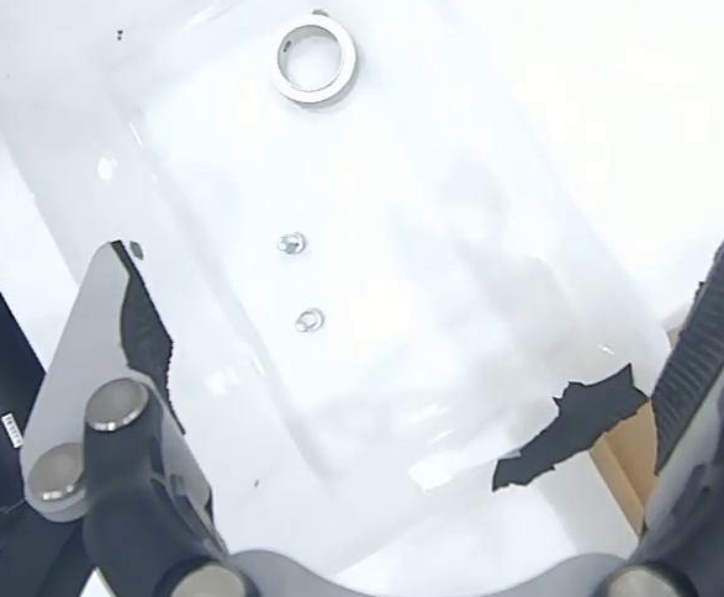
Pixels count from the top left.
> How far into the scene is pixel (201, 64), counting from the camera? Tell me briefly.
The distance from the camera to pixel (201, 64) is 34.7 cm.
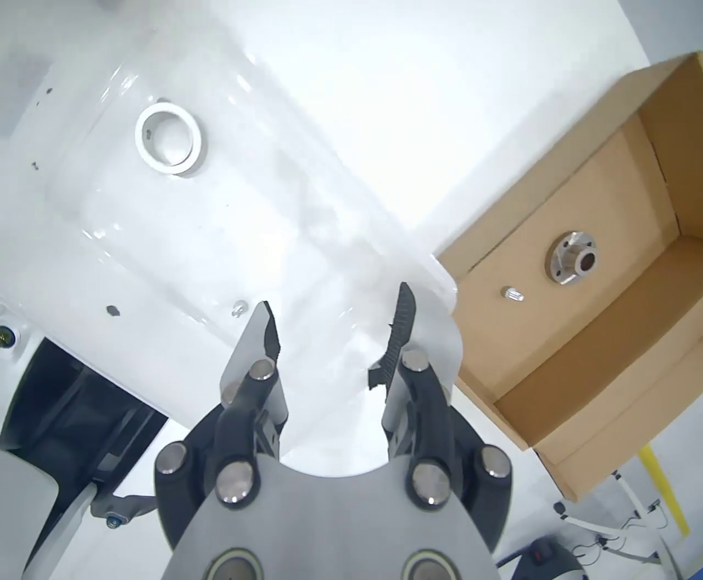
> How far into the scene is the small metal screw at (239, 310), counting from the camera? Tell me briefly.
The distance from the camera to the small metal screw at (239, 310) is 26.3 cm.
